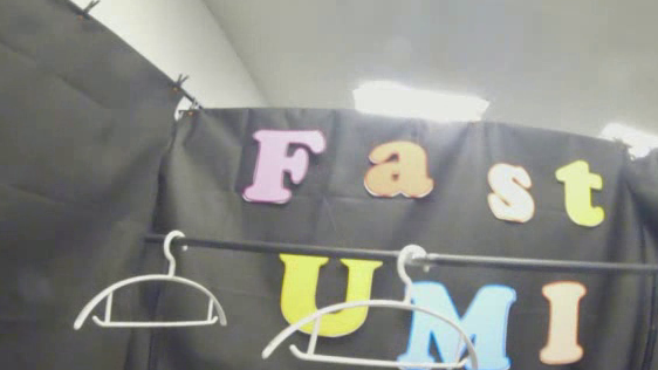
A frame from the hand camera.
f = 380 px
Work out how far the spot at pixel [480, 276] is from the camera's viewpoint.
~1.12 m
Say the depth of the spot at pixel [234, 22].
~2.31 m
Is the distance from the camera to the spot at pixel [516, 59] greater than the distance to the spot at pixel [219, 296]?
Yes
Using depth, how far is the spot at pixel [235, 356] from the spot at pixel [516, 59]?
~2.64 m
distance the spot at pixel [279, 32] and the spot at pixel [262, 112]
~1.22 m
Depth-wise, how much farther is the spot at pixel [279, 32] than the spot at pixel [262, 112]?
~0.85 m
